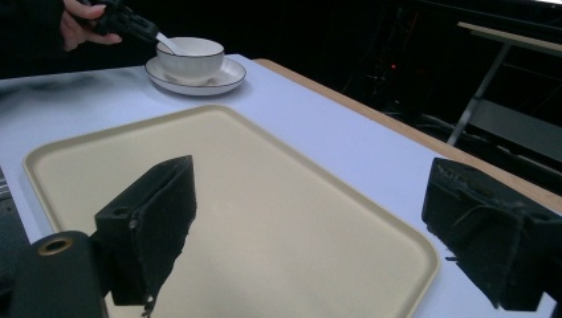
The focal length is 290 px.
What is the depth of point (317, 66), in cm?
145.8
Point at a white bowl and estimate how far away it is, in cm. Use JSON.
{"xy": [192, 66], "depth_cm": 47.2}
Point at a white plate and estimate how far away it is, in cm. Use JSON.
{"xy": [227, 80], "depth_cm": 54.8}
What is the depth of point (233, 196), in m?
0.315
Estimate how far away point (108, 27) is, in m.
0.443
